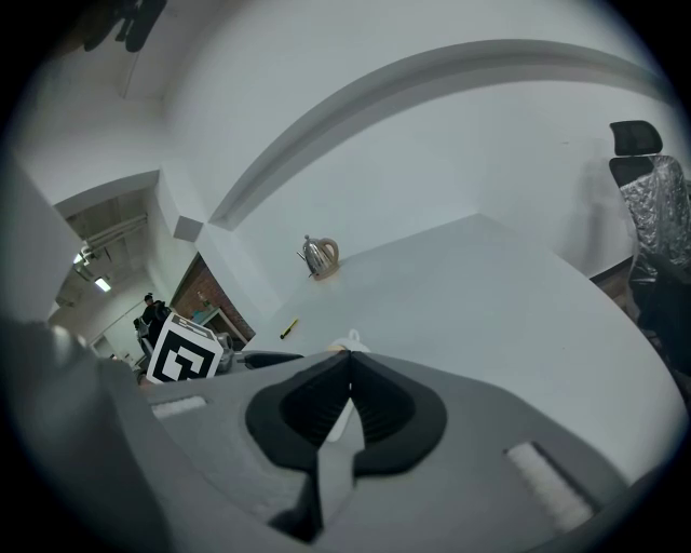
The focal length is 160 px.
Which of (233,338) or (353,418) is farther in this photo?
(233,338)

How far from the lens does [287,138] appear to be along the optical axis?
621mm

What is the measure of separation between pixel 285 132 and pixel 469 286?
2.892ft

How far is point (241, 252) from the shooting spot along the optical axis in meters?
1.176

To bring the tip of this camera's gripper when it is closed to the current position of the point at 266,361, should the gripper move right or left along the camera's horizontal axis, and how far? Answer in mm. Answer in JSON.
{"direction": "left", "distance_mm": 120}

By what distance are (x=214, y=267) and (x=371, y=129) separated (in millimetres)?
1500

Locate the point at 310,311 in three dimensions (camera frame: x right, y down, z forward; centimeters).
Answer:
(-14.1, 13.7, 55.7)

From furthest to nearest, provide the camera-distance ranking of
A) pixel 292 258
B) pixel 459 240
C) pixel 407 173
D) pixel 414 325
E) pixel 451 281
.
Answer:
1. pixel 292 258
2. pixel 407 173
3. pixel 459 240
4. pixel 451 281
5. pixel 414 325

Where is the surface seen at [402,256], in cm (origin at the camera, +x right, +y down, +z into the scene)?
(19.6, -6.1, 60.7)

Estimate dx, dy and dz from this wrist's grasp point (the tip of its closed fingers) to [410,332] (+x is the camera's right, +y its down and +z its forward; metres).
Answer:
(0.120, 0.059, 0.182)

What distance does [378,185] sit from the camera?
71.0cm

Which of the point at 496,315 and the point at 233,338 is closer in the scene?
the point at 496,315

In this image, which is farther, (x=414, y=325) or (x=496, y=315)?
(x=414, y=325)

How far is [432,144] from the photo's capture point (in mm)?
551

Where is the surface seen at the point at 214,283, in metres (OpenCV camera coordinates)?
(-1.702, 0.136, 1.702)

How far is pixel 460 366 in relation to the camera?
18.7 cm

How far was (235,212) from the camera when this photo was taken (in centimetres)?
102.9

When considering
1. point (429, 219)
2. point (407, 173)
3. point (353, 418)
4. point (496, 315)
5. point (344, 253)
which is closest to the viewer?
point (353, 418)

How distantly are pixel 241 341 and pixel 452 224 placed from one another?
9.679 ft

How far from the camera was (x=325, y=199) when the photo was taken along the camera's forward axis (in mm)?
814

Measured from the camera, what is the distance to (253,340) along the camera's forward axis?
1.779ft

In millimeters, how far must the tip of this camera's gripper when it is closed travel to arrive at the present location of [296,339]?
387

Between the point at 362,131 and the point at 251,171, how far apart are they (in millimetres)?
612

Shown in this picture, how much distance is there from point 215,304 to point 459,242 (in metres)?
2.821

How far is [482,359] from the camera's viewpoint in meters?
0.177

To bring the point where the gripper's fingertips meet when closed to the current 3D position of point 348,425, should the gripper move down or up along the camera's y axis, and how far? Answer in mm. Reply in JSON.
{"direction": "down", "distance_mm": 168}

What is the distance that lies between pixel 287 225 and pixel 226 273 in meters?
0.702
